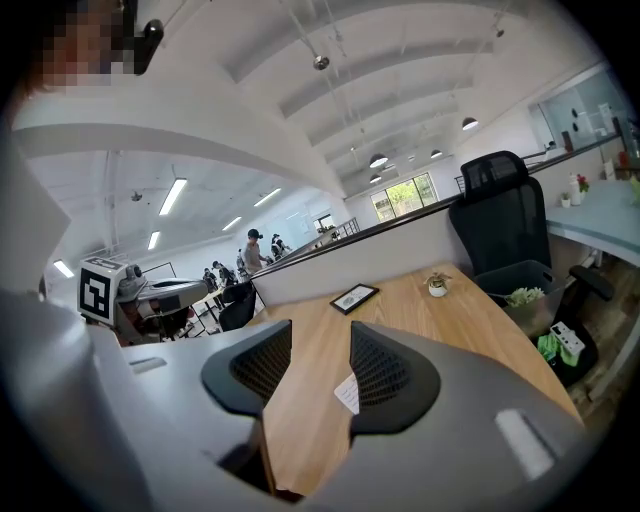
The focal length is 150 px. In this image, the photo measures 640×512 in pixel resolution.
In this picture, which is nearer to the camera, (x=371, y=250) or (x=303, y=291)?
(x=371, y=250)

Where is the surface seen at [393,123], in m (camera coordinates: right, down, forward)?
(2.568, -4.470, 4.016)

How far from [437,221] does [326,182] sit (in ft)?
13.50

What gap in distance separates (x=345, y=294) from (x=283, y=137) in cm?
294.9

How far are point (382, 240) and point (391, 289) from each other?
0.802 ft

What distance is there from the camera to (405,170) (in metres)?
5.57

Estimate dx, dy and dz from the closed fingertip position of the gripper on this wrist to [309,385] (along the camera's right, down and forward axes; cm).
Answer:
(-2.1, 32.1, 23.8)

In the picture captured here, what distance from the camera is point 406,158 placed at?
539.5 centimetres

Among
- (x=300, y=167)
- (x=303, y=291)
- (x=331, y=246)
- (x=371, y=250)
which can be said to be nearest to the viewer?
(x=371, y=250)

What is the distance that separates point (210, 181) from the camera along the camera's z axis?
3.58 metres

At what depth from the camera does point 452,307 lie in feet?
1.20

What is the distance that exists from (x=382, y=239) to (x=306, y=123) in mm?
4070

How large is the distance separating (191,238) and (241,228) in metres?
2.25

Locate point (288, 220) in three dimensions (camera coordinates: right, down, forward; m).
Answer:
(-1.243, -1.276, 5.962)

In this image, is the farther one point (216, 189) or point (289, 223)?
point (289, 223)

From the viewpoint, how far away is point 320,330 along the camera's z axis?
589mm

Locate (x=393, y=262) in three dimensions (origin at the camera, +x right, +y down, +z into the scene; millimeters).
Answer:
(381, 53, 736)

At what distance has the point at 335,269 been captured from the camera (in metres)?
0.85

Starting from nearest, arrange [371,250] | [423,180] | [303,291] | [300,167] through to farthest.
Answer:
[371,250], [303,291], [300,167], [423,180]

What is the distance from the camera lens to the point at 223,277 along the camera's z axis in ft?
13.19

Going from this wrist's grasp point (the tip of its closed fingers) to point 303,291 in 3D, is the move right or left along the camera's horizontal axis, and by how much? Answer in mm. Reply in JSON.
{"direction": "left", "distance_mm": 97}

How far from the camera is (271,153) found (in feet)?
5.98

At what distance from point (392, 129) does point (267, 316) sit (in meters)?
6.49

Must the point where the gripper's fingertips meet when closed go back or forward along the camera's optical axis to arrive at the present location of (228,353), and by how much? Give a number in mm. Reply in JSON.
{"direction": "back", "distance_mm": 54}

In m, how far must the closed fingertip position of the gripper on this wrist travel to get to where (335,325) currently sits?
0.54

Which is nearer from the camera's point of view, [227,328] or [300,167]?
[227,328]

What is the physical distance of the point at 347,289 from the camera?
854 millimetres
